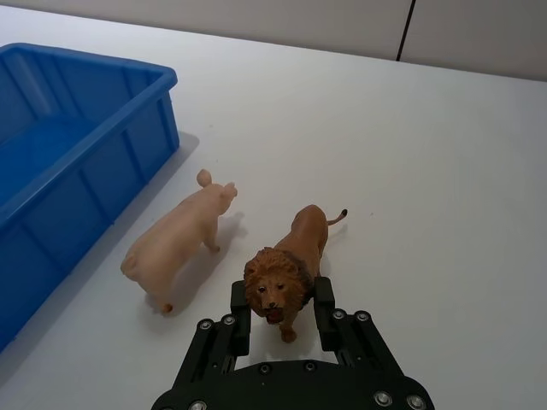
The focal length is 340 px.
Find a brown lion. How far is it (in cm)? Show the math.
Position in the image: (295, 255)
Endpoints: (258, 252), (316, 276)
Apparent span = sqrt((316 - 258)**2 + (276 - 252)**2) = 63 px
True span ~ 3.1 cm
Distance from the camera = focal length * true span / apparent span = 340 * 3.1 / 63 = 16.7 cm
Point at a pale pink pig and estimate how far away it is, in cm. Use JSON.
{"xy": [174, 243], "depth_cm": 18.9}
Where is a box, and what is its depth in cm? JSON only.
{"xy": [95, 63], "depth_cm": 29.2}
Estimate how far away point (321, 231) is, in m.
0.196
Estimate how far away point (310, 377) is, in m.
0.106
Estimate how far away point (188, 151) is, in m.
0.320
